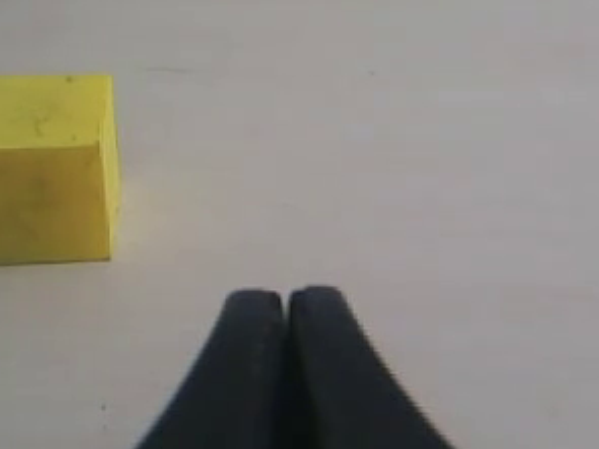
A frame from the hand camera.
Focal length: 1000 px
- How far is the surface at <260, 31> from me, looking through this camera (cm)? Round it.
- 50 centimeters
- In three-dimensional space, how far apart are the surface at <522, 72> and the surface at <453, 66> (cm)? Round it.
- 3 centimeters
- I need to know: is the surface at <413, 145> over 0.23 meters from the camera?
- Yes
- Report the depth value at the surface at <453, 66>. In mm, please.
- 473 millimeters
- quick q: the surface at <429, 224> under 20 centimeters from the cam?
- No
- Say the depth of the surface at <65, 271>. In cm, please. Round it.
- 35 centimeters
